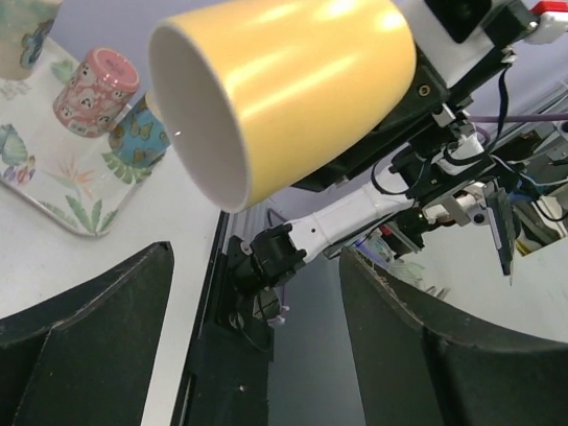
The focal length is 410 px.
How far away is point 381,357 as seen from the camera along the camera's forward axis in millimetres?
94

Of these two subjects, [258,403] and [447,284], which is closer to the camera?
[258,403]

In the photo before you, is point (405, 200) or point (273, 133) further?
point (405, 200)

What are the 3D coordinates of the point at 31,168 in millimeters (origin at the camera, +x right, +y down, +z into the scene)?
(-341, -60, 536)

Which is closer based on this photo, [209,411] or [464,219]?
[209,411]

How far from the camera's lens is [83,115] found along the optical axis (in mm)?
602

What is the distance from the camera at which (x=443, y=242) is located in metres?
2.998

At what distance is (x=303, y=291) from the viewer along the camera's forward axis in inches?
34.06

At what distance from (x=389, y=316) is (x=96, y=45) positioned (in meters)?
0.840

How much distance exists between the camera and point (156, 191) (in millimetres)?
700

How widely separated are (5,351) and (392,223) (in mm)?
1657

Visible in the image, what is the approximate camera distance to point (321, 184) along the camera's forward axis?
27.2 centimetres

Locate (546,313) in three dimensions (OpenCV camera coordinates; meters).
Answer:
(1.464, 0.561, 2.340)

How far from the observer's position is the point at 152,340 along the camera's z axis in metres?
0.127

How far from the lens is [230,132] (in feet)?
0.614

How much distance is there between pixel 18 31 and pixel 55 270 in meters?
0.331

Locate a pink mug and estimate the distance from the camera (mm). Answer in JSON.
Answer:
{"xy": [93, 91], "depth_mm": 577}

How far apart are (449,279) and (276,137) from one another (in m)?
2.927
